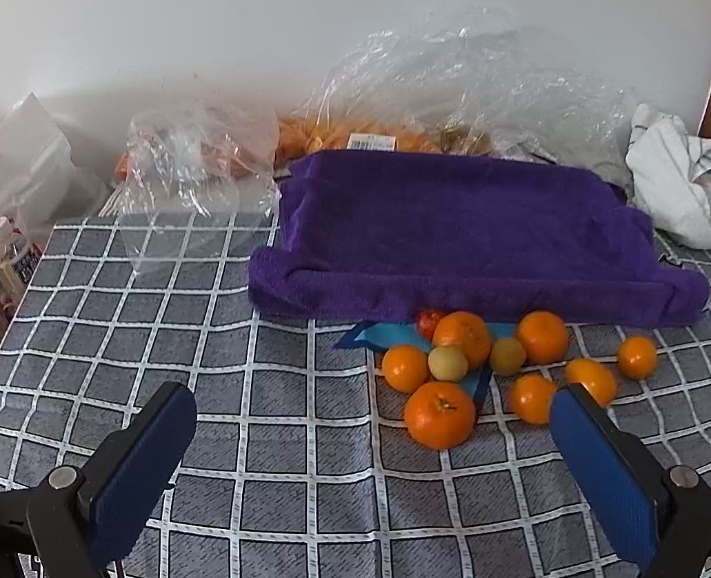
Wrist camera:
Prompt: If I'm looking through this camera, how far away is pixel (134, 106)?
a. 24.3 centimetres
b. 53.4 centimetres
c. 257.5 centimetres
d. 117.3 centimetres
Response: b. 53.4 centimetres

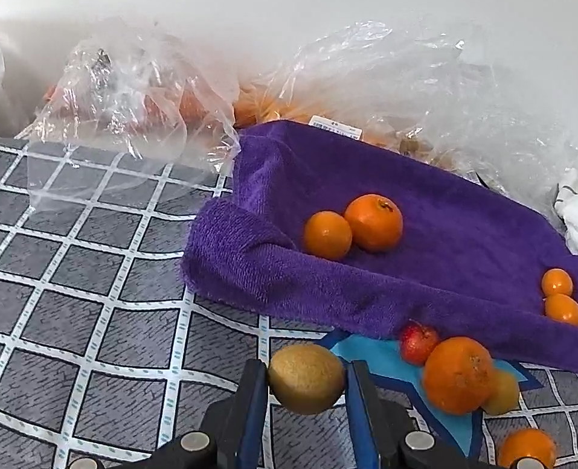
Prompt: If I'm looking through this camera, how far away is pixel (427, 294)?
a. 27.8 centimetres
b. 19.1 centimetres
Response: b. 19.1 centimetres

